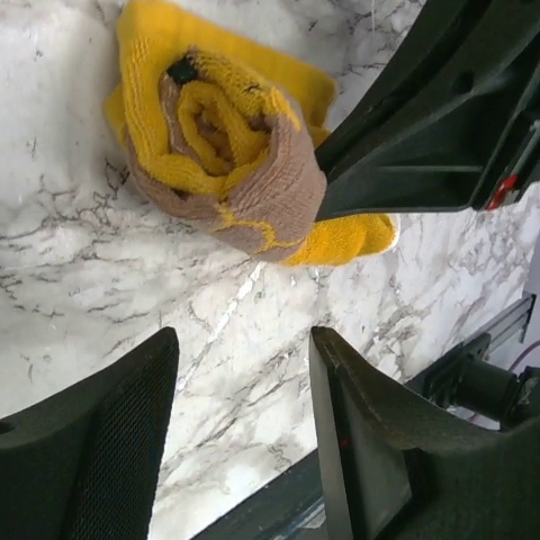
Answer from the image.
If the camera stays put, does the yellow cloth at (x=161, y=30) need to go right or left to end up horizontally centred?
Right
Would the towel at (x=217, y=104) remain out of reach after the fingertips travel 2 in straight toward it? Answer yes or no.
Yes
